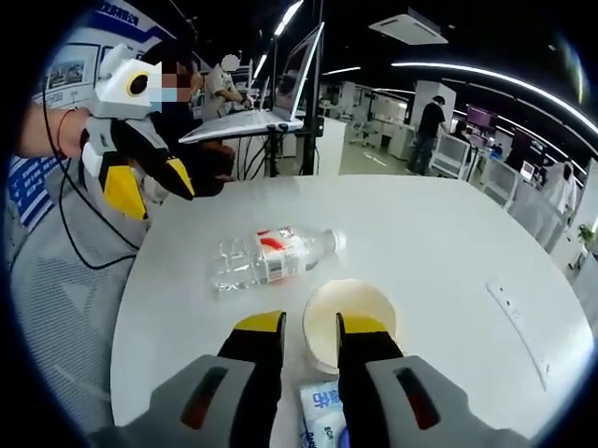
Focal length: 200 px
Operator: Compute the depth of the surface at column 422, row 226 in camera coordinates. Measure in cm.
Robot: about 36.5 cm
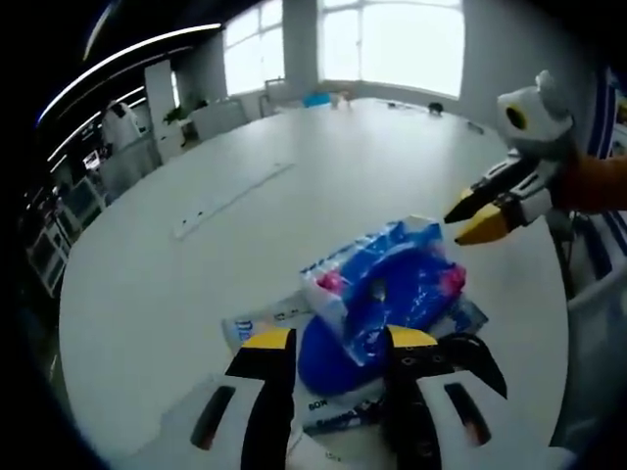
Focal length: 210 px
Operator: Compute the depth of the surface at column 481, row 213 in camera coordinates. Measure in cm.
Robot: about 14.3 cm
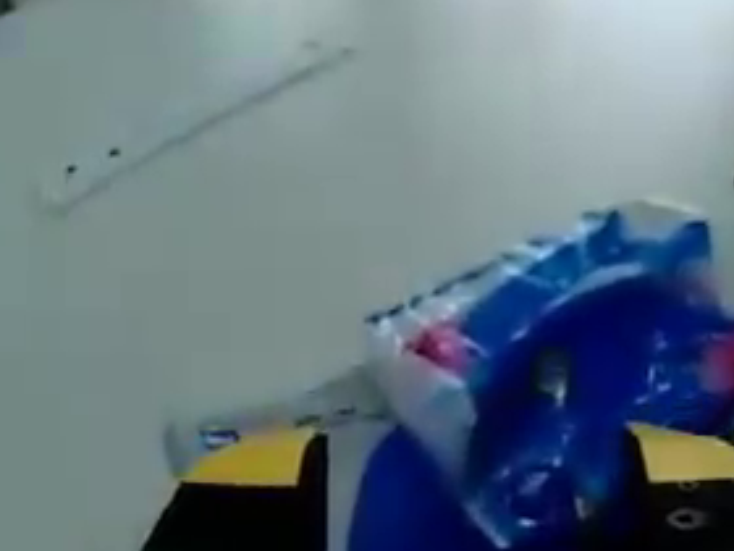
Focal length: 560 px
Operator: Compute the depth of the surface at column 93, row 476 in camera coordinates. Measure in cm.
Robot: about 19.8 cm
